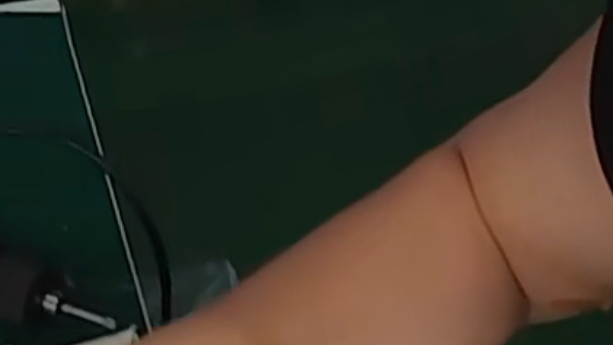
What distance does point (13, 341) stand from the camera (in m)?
0.40

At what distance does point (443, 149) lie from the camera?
39.6cm

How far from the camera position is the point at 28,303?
1.320ft

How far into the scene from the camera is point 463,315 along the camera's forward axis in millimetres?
353

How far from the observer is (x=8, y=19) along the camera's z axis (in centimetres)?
67.9

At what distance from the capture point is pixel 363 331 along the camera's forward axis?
32.2cm

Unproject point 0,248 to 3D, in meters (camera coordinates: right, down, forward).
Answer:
(-0.153, 0.038, 0.420)

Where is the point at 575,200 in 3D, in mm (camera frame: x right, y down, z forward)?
(98, 10, 324)

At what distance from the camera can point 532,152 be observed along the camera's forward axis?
34.5 centimetres

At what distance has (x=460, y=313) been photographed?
352mm

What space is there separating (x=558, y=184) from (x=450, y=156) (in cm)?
6.8

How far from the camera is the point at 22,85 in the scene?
2.312 ft

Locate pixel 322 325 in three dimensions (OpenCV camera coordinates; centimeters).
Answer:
(0.6, 5.7, 31.9)
